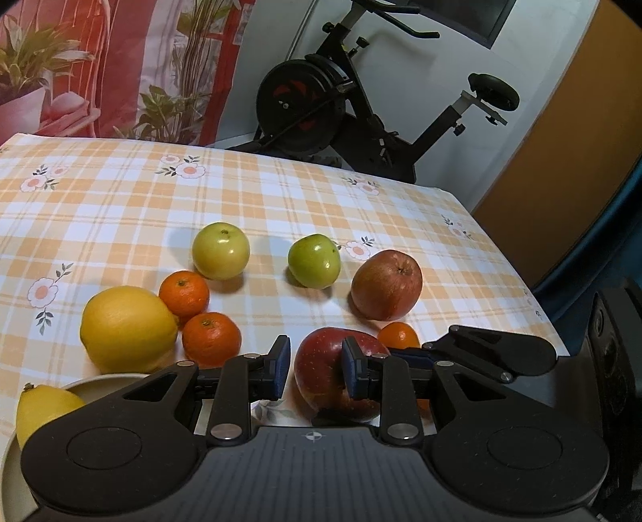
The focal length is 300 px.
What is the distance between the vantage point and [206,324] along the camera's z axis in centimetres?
18.1

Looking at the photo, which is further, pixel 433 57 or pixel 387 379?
pixel 433 57

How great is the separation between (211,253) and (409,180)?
3.792 feet

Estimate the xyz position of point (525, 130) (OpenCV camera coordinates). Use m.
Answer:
(0.943, -0.632, 0.983)

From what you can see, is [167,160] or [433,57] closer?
[167,160]

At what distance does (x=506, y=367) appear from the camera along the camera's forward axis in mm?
153

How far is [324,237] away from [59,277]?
0.236 metres

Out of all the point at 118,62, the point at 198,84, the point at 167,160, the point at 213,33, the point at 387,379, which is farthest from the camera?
the point at 198,84

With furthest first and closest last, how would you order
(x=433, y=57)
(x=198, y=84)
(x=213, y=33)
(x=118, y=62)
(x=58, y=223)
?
(x=433, y=57) → (x=198, y=84) → (x=213, y=33) → (x=118, y=62) → (x=58, y=223)

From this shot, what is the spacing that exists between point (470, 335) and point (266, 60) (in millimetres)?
1553

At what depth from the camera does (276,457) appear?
5.2cm

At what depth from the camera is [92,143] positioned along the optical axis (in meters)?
0.313

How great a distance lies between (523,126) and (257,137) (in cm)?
135.0

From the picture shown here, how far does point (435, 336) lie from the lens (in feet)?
0.943

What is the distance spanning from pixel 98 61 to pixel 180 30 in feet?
0.790

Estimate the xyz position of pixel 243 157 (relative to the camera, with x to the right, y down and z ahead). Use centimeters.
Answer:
(-10.1, -16.5, 40.3)

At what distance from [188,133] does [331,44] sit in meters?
0.723

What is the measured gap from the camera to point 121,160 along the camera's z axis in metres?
0.309

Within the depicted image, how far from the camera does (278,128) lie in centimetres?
131.7

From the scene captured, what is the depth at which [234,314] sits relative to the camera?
22.9 centimetres

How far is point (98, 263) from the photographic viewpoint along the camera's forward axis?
208mm

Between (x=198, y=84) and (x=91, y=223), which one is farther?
(x=198, y=84)

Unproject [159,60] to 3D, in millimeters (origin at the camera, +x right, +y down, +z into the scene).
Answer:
(-372, -508, 516)
